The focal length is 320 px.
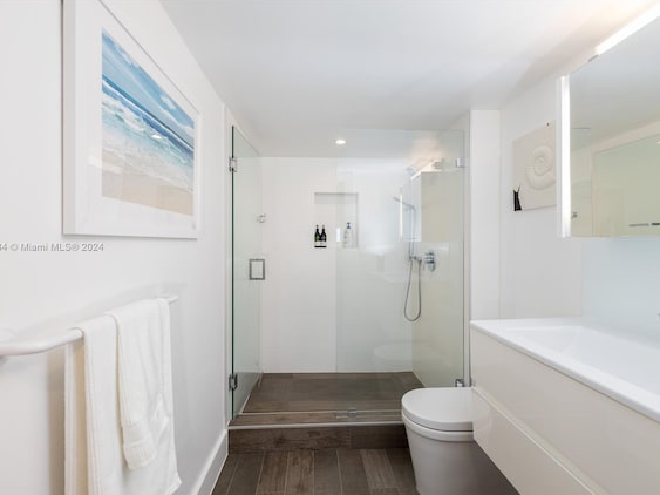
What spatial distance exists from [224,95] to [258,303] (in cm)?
179

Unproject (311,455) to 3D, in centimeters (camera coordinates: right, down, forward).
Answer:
(-12, 135, 210)

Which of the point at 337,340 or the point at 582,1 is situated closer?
the point at 582,1

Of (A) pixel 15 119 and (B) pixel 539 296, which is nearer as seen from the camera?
(A) pixel 15 119

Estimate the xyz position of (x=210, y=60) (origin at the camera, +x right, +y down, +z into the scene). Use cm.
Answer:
(-58, -90, 156)

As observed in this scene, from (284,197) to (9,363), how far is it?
257cm

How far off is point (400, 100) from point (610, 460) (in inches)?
73.3

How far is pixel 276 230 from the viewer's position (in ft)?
10.3

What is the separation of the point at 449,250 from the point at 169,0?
213cm

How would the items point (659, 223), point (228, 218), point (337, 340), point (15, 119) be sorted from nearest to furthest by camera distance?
point (15, 119) → point (659, 223) → point (228, 218) → point (337, 340)

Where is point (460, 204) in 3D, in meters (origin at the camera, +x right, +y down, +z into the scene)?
(0.93, -0.30, 2.32)

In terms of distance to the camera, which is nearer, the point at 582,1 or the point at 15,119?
the point at 15,119

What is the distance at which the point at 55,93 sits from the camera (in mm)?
730

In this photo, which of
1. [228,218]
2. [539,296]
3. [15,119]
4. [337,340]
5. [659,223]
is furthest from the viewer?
[337,340]

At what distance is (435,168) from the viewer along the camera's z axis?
2.47 metres

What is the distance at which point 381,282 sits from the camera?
258 centimetres

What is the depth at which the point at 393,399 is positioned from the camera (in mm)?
2417

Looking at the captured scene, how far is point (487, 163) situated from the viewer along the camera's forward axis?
86.0 inches

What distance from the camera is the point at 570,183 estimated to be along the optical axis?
1471 millimetres

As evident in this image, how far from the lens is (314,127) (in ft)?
7.96

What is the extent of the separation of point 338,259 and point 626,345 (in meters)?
1.82

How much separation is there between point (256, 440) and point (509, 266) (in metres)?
2.00

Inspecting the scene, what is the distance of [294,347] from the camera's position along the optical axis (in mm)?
3057
